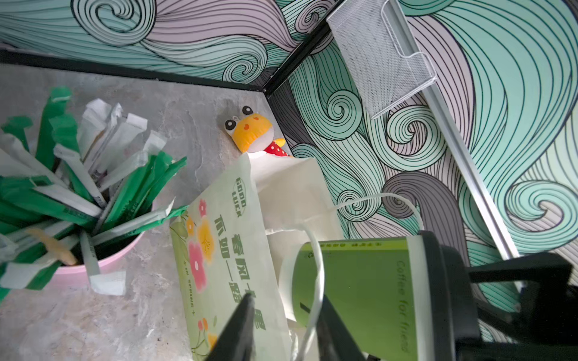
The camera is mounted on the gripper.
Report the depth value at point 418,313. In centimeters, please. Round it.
11
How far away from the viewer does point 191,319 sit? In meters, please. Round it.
0.32
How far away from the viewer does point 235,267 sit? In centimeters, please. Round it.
21
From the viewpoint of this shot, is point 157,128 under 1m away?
yep
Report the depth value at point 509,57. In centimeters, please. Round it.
43
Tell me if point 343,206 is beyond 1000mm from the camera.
nope
